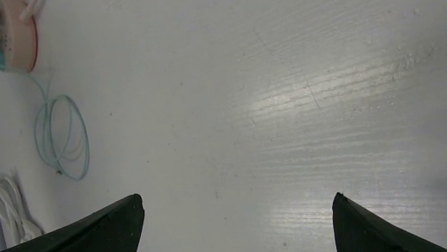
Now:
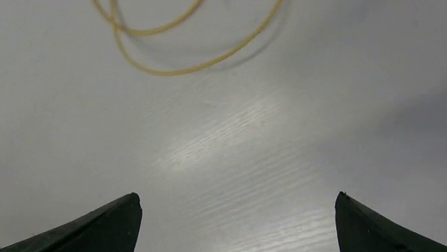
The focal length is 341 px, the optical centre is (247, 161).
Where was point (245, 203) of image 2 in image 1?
[358, 122]
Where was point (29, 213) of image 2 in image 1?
[113, 89]
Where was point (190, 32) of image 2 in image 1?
out of view
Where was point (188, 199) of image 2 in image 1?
[283, 103]
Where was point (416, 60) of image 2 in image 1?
out of view
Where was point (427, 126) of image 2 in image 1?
out of view
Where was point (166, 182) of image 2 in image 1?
[263, 76]
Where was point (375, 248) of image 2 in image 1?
on the gripper
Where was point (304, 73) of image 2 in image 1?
out of view
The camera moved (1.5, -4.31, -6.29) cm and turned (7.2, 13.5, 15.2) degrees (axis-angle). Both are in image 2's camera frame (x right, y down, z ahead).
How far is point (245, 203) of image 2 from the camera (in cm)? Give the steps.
In image 1: (358, 122)
Lens distortion: small
Corrected for the turn = (358, 122) rotated by (-7.2, -13.5, -15.2) degrees = (266, 150)
Shift in y = 150 - 203 = -53 px
Pixels from centre = 150 - 161 = -11 px
Depth = (focal length * move down - pixels from centre * move ahead) / shift = (341 * (-4.31) - (-11) * (-6.29)) / (-53) = (-1469.71 - 69.19) / (-53) = -1538.9 / (-53) = 29.0 cm
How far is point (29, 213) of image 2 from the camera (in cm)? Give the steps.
In image 1: (113, 89)
Lens distortion: small
Corrected for the turn = (113, 89) rotated by (-7.2, -13.5, -15.2) degrees = (1, 179)
Shift in y = 179 - 213 = -34 px
Pixels from centre = 179 - 161 = 18 px
Depth = (focal length * move down - pixels from centre * move ahead) / shift = (341 * (-4.31) - 18 * (-6.29)) / (-34) = (-1469.71 - (-113.22)) / (-34) = -1356.49 / (-34) = 39.9 cm
